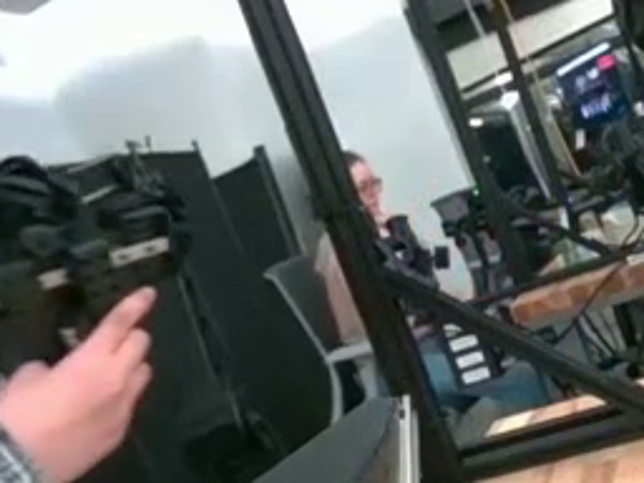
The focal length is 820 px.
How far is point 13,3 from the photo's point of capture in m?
4.267

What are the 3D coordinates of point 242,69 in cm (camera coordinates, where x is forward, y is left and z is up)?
(392.3, 33.1, 77.1)

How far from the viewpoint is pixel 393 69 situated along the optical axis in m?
3.401

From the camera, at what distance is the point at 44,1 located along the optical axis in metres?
4.224

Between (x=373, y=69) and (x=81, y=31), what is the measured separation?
1.509 m

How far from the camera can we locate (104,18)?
4131 millimetres

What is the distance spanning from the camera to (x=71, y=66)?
13.717 ft

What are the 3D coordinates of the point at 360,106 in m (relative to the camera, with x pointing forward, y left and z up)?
(3.457, -0.175, 0.548)

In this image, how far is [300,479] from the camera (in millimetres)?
82

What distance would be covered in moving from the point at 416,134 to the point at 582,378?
2.694 meters

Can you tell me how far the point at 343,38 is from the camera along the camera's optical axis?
3.484m

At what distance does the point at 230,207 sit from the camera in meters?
3.763

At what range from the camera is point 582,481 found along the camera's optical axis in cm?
67.3

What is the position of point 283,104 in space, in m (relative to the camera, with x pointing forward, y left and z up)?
(0.827, 0.033, 0.131)
